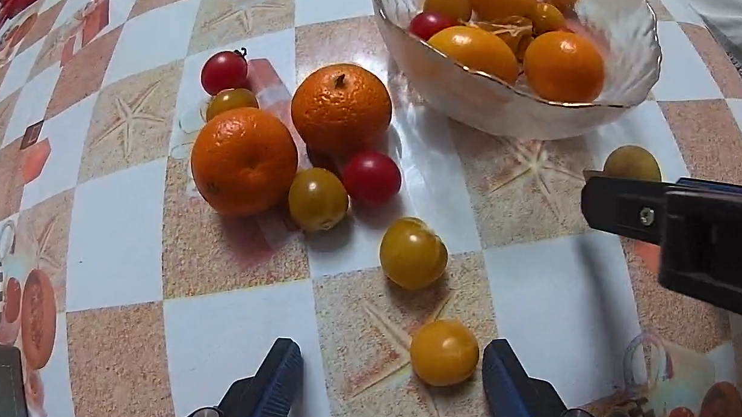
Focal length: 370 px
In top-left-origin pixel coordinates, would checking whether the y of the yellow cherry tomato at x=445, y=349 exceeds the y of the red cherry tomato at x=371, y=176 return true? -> yes
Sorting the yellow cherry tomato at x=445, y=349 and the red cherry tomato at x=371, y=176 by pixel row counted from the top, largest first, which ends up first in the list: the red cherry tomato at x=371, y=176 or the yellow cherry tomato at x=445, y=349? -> the yellow cherry tomato
